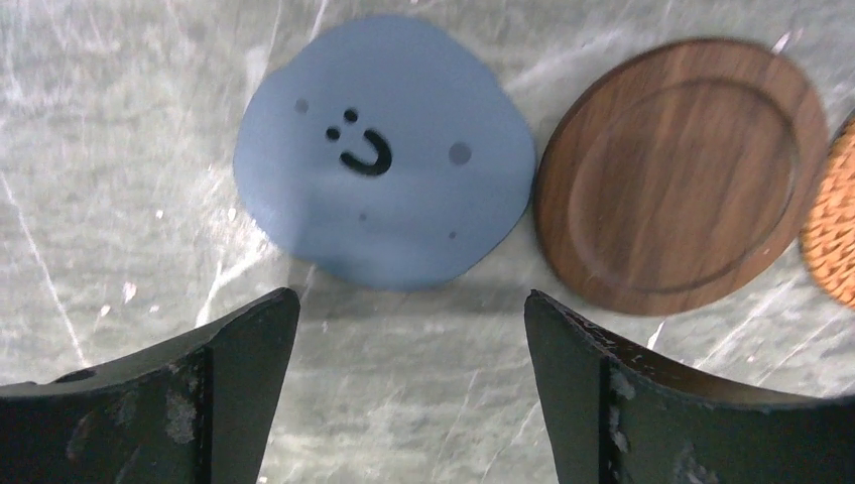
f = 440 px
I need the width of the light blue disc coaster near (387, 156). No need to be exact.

roughly 9 centimeters

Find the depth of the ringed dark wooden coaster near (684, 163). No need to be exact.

roughly 13 centimeters

